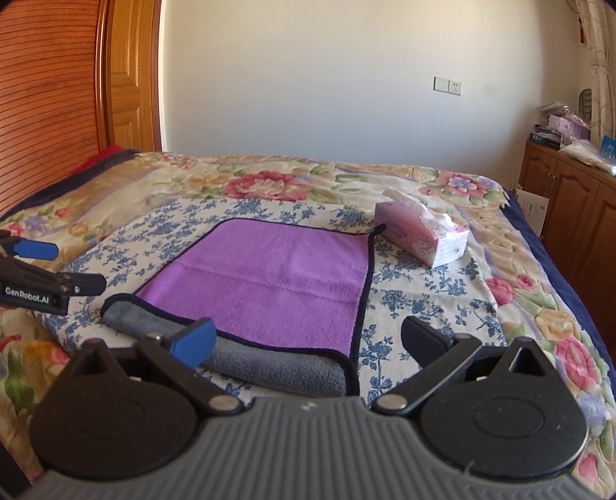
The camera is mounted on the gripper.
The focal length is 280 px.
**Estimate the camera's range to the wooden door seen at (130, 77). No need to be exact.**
about 136 centimeters

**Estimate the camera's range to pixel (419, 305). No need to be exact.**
about 35 centimeters

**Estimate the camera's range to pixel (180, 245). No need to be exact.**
about 46 centimeters

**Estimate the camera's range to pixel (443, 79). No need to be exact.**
about 133 centimeters

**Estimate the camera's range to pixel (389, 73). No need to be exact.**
about 140 centimeters

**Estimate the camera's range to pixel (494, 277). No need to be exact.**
about 45 centimeters

